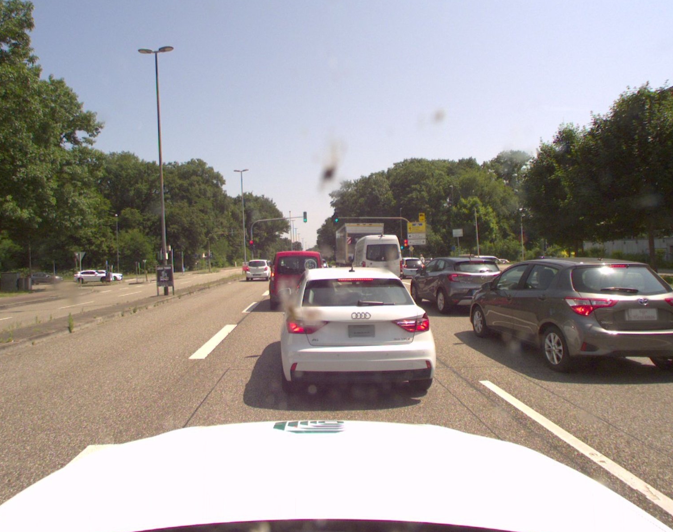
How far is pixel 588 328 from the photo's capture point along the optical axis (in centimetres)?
562

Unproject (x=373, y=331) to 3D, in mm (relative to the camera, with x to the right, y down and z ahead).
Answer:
(363, 681, 4637)

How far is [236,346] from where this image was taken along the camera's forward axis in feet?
24.7

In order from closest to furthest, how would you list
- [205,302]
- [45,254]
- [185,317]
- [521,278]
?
1. [521,278]
2. [185,317]
3. [205,302]
4. [45,254]

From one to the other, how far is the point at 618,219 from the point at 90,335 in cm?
2067

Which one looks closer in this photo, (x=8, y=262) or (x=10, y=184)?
(x=10, y=184)

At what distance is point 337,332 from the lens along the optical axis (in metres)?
4.65

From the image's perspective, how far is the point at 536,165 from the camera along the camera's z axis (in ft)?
83.9

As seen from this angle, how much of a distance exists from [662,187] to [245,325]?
17.8m

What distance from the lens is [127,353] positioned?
22.8 ft

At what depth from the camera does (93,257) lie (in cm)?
7439

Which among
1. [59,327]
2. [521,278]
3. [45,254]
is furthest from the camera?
[45,254]

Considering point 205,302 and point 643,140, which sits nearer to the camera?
point 205,302

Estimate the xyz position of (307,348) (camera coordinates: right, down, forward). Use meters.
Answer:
(-0.33, 0.84, 4.53)

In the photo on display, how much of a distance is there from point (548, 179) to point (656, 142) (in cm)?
642

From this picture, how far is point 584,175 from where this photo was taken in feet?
67.4

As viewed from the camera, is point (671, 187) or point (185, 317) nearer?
point (185, 317)

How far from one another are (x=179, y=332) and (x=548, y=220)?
2282cm

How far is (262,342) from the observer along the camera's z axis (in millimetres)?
7927

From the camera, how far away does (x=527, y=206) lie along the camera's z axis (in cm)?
2572

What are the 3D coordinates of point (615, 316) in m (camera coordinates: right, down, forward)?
(3.41, 0.61, 5.66)

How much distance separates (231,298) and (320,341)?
1335cm

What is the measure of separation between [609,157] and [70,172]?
3500 centimetres
